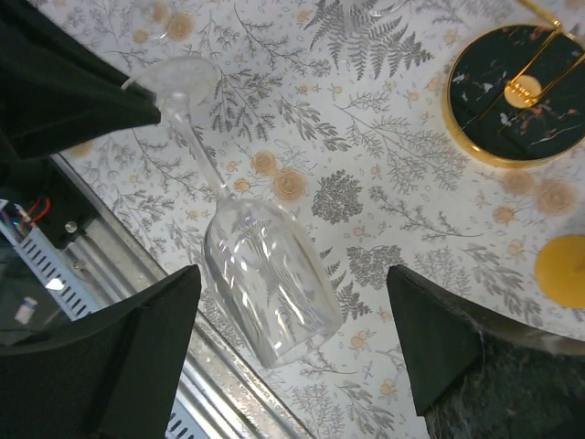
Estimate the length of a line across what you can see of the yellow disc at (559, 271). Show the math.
True size ≈ 7.0 cm
Edges: (559, 237), (559, 305)
Apparent size = 305 − 237 = 68 px
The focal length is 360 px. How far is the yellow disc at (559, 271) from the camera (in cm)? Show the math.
Distance = focal length × true size / apparent size = 360 × 7.0 / 68 = 37.1 cm
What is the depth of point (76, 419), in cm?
6.8
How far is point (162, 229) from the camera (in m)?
0.44
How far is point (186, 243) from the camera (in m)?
0.44
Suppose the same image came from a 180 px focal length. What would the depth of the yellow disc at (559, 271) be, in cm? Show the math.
Distance = focal length × true size / apparent size = 180 × 7.0 / 68 = 18.5 cm
